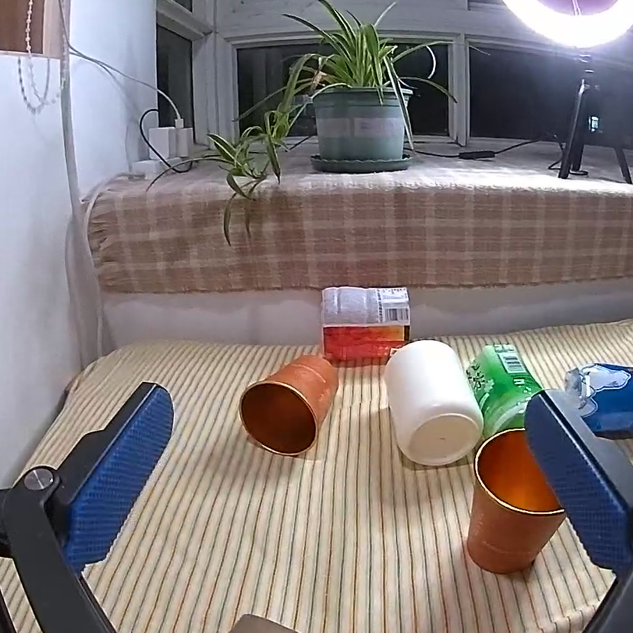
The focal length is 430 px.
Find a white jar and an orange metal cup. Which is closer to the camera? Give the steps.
White jar: at (438, 417), depth ≈ 30.2 cm
Orange metal cup: at (515, 509), depth ≈ 18.7 cm
Compare the depths: 18.7 < 30.2
Answer: orange metal cup
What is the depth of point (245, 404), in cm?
34.9
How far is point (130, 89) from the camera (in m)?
0.609
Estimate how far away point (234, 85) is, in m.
1.119
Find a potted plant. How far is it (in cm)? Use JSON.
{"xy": [360, 96], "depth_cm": 53.9}
